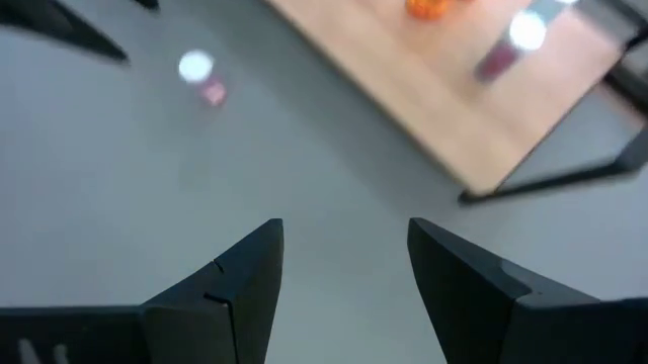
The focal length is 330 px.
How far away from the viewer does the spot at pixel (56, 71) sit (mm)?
Around 347 mm
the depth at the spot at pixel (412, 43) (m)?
Around 0.30 m
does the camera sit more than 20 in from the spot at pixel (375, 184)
No
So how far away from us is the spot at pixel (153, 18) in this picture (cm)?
Around 36 cm
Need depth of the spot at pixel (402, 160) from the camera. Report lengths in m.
Around 0.33 m
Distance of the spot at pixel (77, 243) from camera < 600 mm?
Yes
